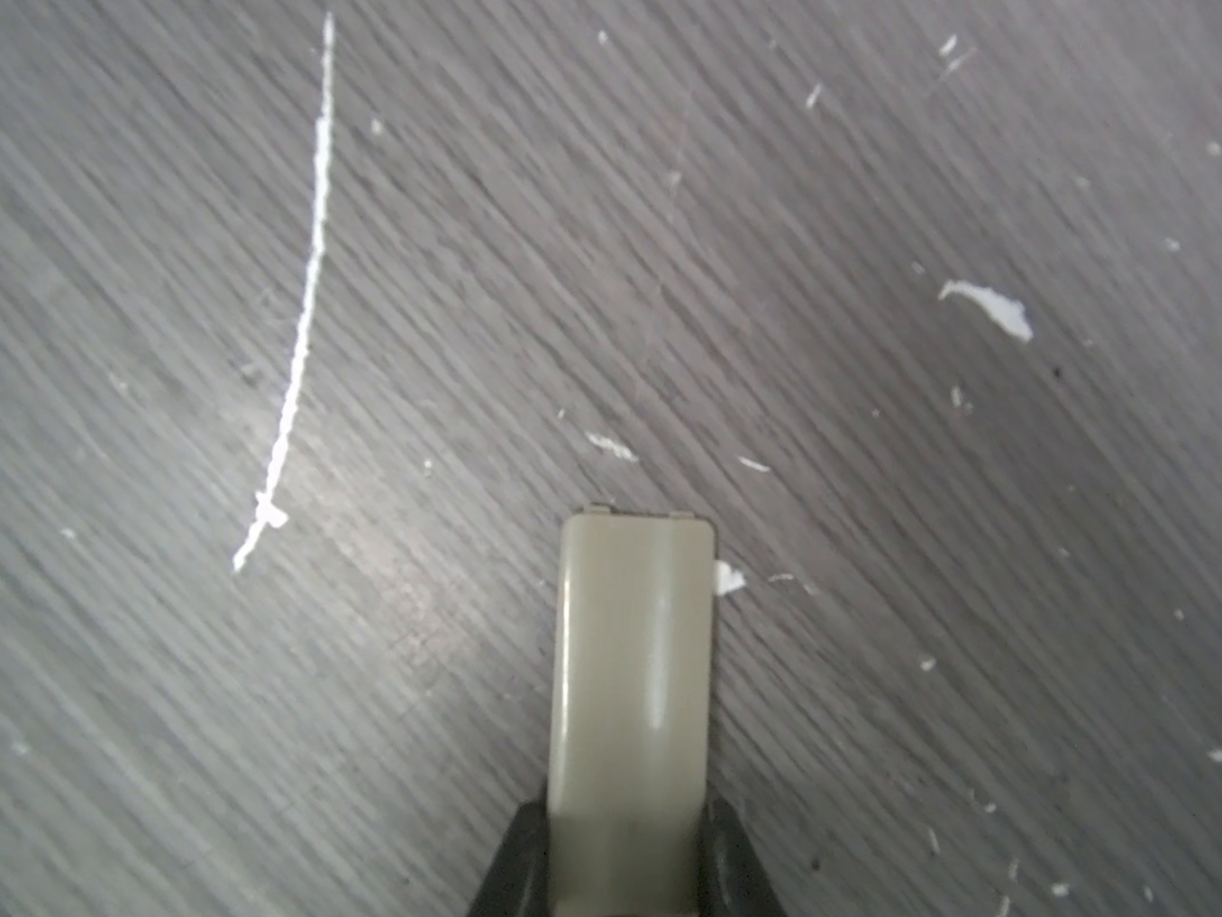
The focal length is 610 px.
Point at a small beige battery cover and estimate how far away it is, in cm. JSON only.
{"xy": [629, 748], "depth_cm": 8.9}
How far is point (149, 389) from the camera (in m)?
0.093
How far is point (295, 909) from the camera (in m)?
0.098
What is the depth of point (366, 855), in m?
0.098
